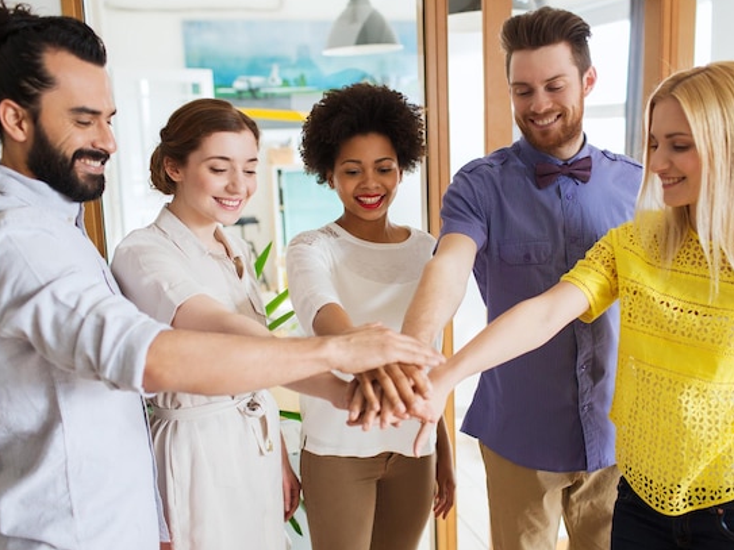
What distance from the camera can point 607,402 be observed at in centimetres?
197

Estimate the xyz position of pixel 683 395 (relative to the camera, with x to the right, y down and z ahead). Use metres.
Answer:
(0.67, 0.25, 1.54)

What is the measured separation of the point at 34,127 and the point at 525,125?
4.04ft

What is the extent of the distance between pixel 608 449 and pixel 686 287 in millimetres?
574

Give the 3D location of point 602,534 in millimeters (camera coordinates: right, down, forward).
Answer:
(648, 715, 2023)

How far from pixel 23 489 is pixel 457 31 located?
6.89 ft

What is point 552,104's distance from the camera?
197cm

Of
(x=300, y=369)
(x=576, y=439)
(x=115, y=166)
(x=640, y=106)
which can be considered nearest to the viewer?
(x=300, y=369)

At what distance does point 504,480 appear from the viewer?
79.1 inches

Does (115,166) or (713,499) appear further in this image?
(115,166)

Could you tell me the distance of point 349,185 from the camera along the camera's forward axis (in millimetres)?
2073

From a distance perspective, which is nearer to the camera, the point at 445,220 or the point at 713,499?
the point at 713,499

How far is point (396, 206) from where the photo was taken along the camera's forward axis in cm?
289

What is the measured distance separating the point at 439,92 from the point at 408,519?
4.98 ft

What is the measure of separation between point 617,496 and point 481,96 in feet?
5.05

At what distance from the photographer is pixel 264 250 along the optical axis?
2.72 meters

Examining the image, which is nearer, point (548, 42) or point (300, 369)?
point (300, 369)

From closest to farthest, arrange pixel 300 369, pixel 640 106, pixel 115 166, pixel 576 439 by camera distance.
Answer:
pixel 300 369 → pixel 576 439 → pixel 115 166 → pixel 640 106

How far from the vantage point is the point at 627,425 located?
1675 mm

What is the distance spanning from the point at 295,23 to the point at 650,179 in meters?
1.53

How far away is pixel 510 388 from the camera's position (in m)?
2.00

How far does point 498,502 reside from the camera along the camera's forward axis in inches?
80.3

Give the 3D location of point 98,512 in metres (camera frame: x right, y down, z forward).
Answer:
(-0.50, 0.45, 1.40)
